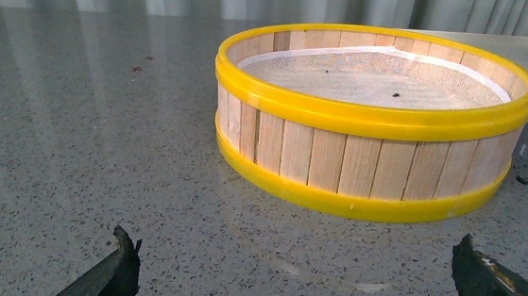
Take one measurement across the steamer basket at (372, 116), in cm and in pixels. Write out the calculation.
Physical size ≈ 18.7 cm
Edge pixels: (217, 107), (518, 139)
Apparent size = √((518 - 217)² + (139 - 107)²) = 303 px
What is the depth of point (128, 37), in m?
0.585
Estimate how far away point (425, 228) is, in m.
0.215
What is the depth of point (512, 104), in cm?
20.1
